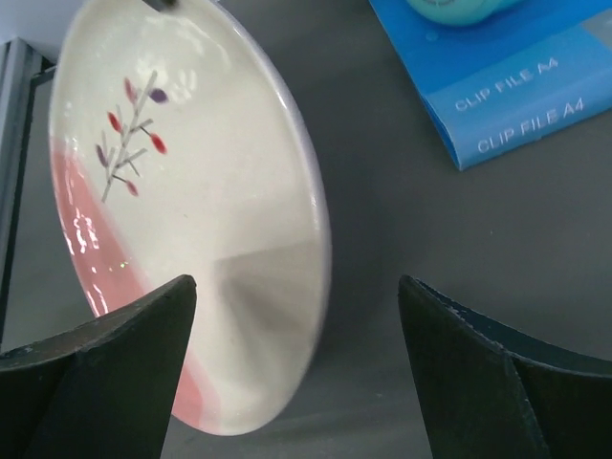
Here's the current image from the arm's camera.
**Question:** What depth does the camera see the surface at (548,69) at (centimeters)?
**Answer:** Around 18.9 centimeters.

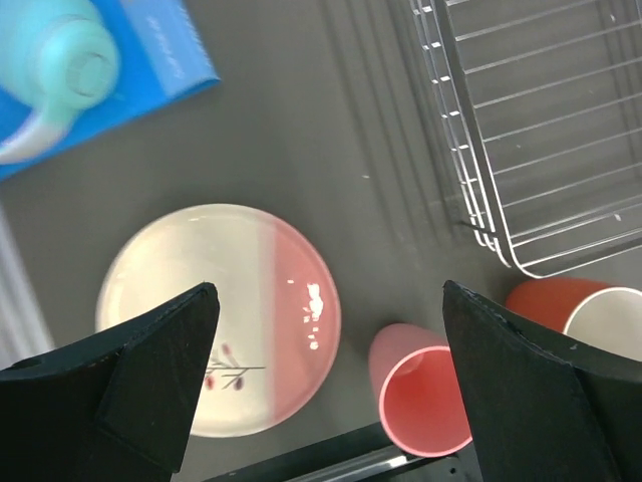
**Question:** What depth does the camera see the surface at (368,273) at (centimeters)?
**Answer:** Around 36.2 centimeters.

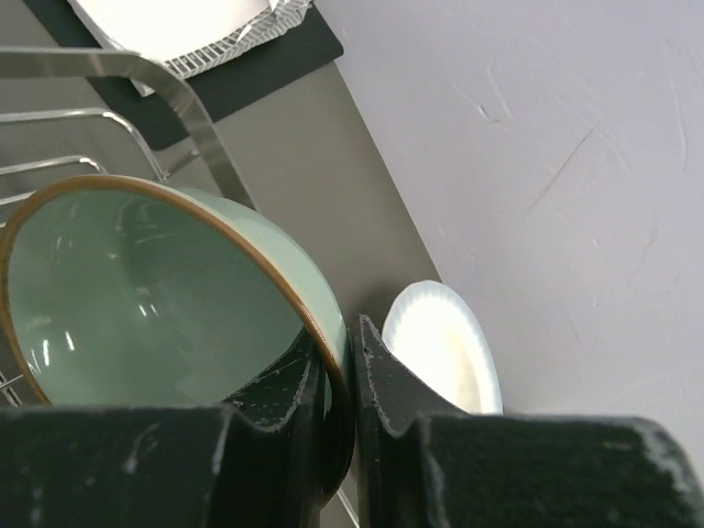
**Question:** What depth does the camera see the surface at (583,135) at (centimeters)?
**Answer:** Around 43.2 centimeters.

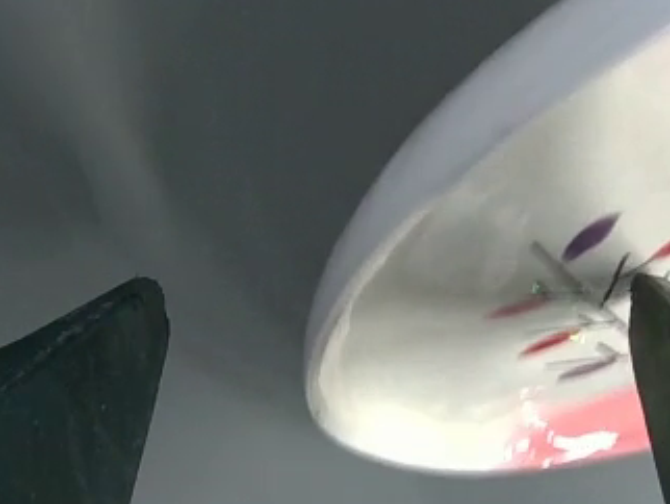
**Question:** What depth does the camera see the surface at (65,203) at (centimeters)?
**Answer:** Around 15.8 centimeters.

